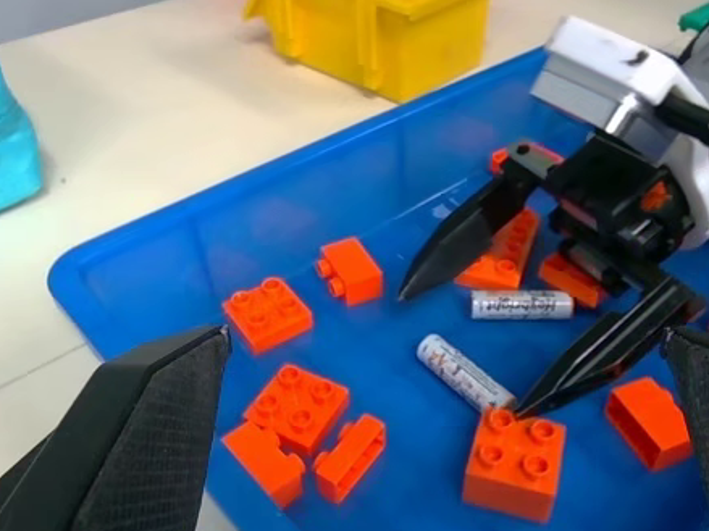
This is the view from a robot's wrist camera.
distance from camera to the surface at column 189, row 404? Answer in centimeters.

8.5 centimeters

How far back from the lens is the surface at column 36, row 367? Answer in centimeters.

28.5 centimeters

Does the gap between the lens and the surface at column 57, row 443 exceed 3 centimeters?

yes

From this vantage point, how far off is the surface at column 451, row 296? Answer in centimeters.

30.3 centimeters

